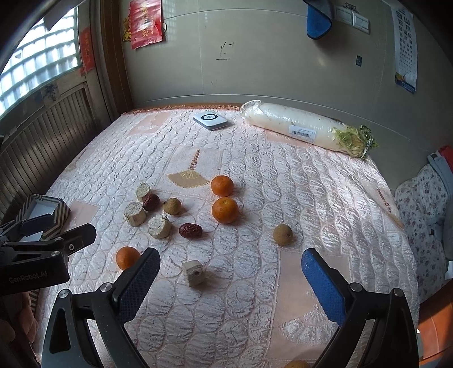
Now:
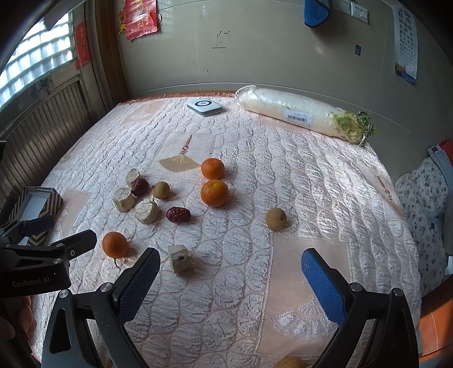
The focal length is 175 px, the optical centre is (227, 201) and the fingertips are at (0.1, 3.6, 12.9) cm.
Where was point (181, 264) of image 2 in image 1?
[196, 279]
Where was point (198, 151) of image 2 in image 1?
[206, 167]
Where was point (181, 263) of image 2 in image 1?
[196, 277]
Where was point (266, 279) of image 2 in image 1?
[274, 290]
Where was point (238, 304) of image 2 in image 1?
[249, 314]
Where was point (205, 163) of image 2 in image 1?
[215, 181]
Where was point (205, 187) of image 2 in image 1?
[216, 205]
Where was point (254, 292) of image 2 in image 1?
[263, 303]
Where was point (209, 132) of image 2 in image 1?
[216, 148]
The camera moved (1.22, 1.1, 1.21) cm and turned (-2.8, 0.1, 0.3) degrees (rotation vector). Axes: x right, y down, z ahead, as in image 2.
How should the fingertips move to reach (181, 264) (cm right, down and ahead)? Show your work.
Match in image 1: (196, 279)
Lens distortion: small
With the camera's turn undone = (196, 279) rotated by (2.8, -0.1, -0.3) degrees = (197, 269)
Disparity in x = 197 − 181 = 16 px
Pixels from centre = 197 − 227 = -30 px
Depth = (focal length × move right − pixels from centre × move ahead) / disparity = (175 × 1.22 − (-30) × 1.21) / 16 = (213.5 − (-36.3)) / 16 = 249.8 / 16 = 15.6 cm
Right of the camera ≈ -4.5 cm
Down from the camera ≈ 6.1 cm
Offset = (right, down, depth) − fingertips = (-4.5, 6.1, 15.6) − (0.1, 3.6, 12.9) = (-4.6, 2.5, 2.7) cm
Between the fingers? no
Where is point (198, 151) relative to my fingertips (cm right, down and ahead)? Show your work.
Match in image 1: (206, 167)
Lens distortion: small
With the camera's turn undone = (206, 167) rotated by (2.8, -0.1, -0.3) degrees = (205, 158)
Disparity in x = 205 − 198 = 7 px, too small to triangulate
Depth ≈ 29.3 cm
Right of the camera ≈ -5.2 cm
Down from the camera ≈ -8.6 cm
Offset = (right, down, depth) − fingertips = (-5.2, -8.6, 29.3) − (0.1, 3.6, 12.9) = (-5.3, -12.2, 16.4) cm
Between the fingers? no
